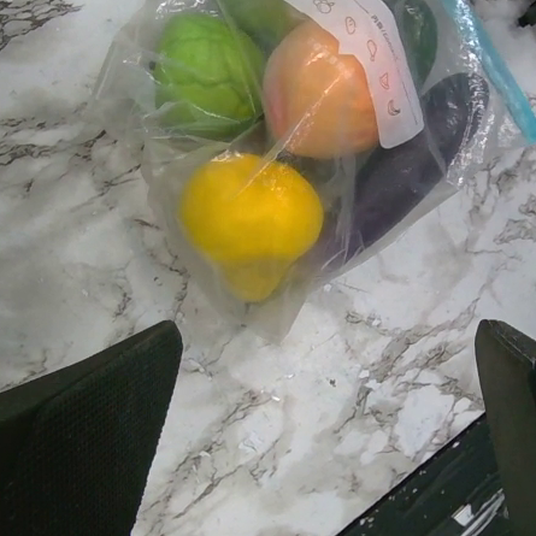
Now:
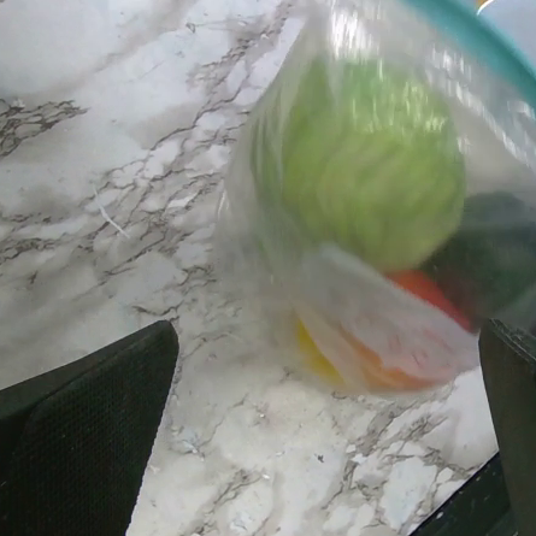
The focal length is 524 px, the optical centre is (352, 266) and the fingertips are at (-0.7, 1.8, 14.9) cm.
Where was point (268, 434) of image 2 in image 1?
[277, 355]
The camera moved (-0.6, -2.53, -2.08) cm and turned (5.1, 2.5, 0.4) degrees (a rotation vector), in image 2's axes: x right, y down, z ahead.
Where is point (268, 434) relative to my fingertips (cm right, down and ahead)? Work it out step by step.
In image 1: (277, 355)
Lens distortion: small
Corrected for the turn = (277, 355) rotated by (-5.1, -2.5, -0.4) degrees = (253, 405)
Shift in y = 405 - 434 = -29 px
Pixels from centre = 405 - 266 = 139 px
Depth = (focal length * move down - pixels from centre * move ahead) / shift = (524 * (-2.53) - 139 * (-2.08)) / (-29) = (-1325.72 - (-289.12)) / (-29) = -1036.6 / (-29) = 35.7 cm
Right of the camera = (x - centre x) * depth / focal length = (268 - 352) * 35.7 / 524 = -5.7 cm
Down from the camera = (y - centre y) * depth / focal length = (434 - 266) * 35.7 / 524 = 11.4 cm
Offset = (right, down, depth) - fingertips = (-5.7, 11.4, 35.7) - (-0.7, 1.8, 14.9) = (-5.0, 9.6, 20.8) cm
Would the fingertips close on that exact spot? no
